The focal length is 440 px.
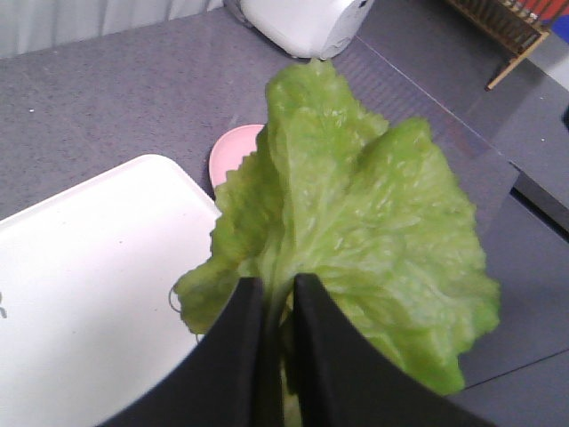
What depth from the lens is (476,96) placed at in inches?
40.62

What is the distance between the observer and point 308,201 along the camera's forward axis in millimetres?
130

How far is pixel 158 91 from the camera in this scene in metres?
0.65

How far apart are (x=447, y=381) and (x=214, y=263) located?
7.8 cm

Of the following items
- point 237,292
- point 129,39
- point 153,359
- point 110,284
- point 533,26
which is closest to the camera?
point 237,292

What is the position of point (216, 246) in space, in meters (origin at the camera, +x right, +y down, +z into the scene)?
(-0.019, 0.017, 0.144)

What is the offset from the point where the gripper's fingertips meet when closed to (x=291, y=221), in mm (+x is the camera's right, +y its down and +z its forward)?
(5, -23, 6)

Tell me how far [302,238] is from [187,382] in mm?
61

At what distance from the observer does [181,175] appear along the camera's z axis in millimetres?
554

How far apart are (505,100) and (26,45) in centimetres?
101.7

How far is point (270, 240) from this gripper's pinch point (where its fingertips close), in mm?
18

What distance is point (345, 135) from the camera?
157 mm

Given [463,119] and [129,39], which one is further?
[463,119]

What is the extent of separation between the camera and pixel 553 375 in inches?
43.27

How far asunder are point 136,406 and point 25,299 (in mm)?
413

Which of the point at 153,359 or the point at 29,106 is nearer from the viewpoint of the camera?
the point at 153,359

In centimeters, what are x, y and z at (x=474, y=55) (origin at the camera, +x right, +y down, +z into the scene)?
(52.8, -36.8, 117.0)

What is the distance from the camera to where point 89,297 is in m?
0.43

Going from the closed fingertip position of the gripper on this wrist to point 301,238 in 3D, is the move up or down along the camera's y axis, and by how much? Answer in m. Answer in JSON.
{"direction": "up", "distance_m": 0.018}

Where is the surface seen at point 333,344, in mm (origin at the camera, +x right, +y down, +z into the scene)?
(11, 28, 82)

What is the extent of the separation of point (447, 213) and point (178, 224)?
1.325 ft

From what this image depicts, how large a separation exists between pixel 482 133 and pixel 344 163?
0.90 m

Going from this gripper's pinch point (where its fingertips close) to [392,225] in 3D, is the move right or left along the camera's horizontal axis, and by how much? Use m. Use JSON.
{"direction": "right", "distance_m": 0.038}

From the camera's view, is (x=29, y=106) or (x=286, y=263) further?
(x=29, y=106)

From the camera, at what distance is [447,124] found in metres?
0.91

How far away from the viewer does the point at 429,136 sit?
156 millimetres

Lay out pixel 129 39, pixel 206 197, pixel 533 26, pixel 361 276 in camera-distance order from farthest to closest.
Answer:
1. pixel 533 26
2. pixel 129 39
3. pixel 206 197
4. pixel 361 276
